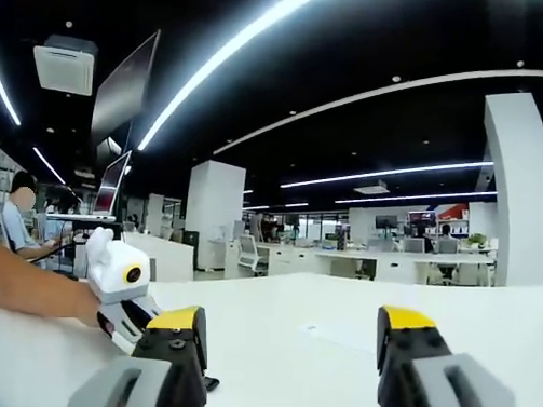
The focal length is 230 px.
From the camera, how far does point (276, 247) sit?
10.395 ft

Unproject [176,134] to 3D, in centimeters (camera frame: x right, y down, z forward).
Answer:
(-186.1, -134.7, 403.6)

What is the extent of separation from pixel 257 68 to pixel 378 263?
8.351 feet

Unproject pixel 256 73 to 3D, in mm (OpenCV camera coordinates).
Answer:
(-208, -1557, 2428)

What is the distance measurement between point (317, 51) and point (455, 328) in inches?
97.94

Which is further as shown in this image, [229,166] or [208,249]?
[229,166]

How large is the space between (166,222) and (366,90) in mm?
5105

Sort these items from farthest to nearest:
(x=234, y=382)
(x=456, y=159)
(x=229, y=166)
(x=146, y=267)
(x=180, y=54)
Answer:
(x=229, y=166) → (x=456, y=159) → (x=180, y=54) → (x=146, y=267) → (x=234, y=382)

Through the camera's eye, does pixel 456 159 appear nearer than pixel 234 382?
No

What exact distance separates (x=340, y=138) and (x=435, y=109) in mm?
1746

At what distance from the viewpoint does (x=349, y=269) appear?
2.944m

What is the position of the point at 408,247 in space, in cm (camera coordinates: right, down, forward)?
(238.8, 76.4, 342.3)

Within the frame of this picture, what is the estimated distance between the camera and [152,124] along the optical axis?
11.202ft

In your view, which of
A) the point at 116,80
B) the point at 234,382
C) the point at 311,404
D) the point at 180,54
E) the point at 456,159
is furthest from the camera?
the point at 456,159

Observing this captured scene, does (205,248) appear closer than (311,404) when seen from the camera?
No

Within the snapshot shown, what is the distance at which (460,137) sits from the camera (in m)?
2.706

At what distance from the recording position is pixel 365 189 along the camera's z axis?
455.5cm

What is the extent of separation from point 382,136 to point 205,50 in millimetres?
2969

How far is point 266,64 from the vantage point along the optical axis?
7.392ft

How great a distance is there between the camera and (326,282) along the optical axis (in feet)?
2.713

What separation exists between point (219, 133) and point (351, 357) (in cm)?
408.7

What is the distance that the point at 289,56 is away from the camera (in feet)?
6.881

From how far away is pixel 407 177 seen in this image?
4364 mm
